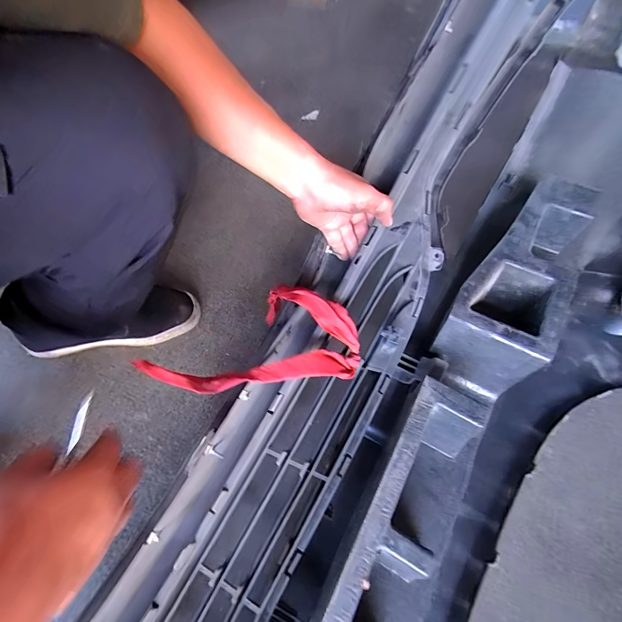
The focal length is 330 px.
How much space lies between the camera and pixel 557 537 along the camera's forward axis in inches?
17.97

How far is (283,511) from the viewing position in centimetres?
39.5

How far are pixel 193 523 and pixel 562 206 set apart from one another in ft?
2.058

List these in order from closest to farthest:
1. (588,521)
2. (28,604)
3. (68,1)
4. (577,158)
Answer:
(28,604) < (68,1) < (588,521) < (577,158)

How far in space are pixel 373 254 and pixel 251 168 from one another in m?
0.192

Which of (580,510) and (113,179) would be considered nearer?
(113,179)

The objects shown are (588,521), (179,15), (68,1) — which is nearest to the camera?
(68,1)

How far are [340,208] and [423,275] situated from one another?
15.3 cm

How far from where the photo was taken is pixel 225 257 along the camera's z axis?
27.61 inches

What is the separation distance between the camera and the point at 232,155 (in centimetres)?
38.0

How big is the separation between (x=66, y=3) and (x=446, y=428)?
503 millimetres

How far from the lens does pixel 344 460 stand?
409 mm

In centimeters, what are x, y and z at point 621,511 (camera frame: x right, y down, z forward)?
(43.9, 28.4, 47.4)

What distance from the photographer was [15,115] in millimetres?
249

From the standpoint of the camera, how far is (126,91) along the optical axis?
0.254m

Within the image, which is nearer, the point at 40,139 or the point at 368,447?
the point at 40,139

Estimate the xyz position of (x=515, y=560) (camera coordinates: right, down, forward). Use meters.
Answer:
(0.269, 0.328, 0.441)

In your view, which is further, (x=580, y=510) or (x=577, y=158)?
(x=577, y=158)

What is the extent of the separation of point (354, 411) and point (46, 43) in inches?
17.82

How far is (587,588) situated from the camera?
0.428 m

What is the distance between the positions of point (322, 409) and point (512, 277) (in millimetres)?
326

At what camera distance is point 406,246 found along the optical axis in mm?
455

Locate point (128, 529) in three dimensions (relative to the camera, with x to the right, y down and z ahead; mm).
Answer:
(-243, 291, 446)
